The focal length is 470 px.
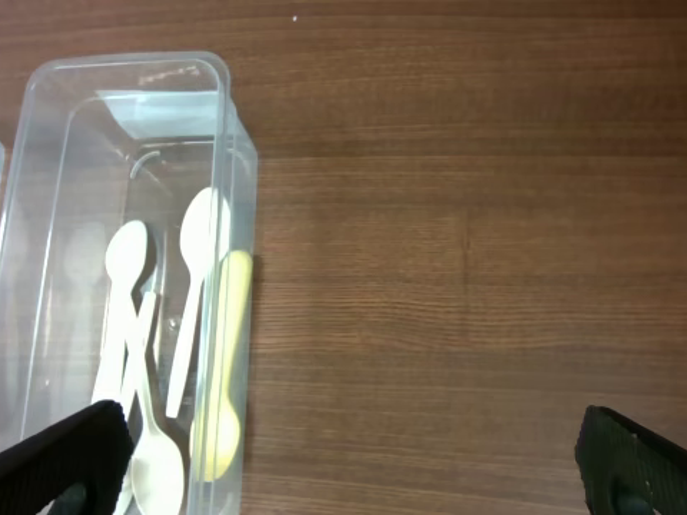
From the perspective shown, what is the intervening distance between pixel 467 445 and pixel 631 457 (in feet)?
0.842

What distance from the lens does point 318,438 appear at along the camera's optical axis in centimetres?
32.4

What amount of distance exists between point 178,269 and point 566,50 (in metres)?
0.353

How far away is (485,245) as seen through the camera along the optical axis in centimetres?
33.9

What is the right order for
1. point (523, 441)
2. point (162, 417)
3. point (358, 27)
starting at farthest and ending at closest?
point (358, 27)
point (162, 417)
point (523, 441)

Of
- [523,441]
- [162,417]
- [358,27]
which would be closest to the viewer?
[523,441]

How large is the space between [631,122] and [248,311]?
0.324 meters

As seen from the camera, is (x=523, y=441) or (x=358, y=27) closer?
(x=523, y=441)

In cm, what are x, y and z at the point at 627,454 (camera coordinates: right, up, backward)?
(4.8, -3.3, -7.7)

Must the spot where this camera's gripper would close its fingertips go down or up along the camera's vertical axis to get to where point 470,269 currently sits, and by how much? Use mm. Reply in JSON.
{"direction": "up", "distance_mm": 26}

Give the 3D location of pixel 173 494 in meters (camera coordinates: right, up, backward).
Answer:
(-0.115, -0.162, -0.317)

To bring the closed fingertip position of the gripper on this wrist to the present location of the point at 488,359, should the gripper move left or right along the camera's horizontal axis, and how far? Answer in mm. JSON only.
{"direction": "right", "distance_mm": 100}

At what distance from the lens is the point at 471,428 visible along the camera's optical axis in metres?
0.314

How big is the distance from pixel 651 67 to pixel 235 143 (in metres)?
0.325

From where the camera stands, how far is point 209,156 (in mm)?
378

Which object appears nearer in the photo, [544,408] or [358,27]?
[544,408]

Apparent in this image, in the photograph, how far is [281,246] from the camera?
0.356m

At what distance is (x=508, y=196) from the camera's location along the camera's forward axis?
0.345m

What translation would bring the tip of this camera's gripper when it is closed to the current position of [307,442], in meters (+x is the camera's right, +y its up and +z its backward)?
(-0.027, -0.095, -0.229)

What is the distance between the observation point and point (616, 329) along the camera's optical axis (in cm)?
31.7

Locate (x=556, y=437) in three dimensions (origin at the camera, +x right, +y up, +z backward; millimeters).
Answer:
(143, -120, -307)

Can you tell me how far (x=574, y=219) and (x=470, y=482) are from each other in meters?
0.200

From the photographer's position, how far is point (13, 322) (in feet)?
0.931

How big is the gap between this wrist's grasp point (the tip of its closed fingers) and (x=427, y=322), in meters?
0.245

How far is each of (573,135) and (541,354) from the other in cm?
16.8

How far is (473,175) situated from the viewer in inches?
13.85

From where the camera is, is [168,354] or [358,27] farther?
[358,27]
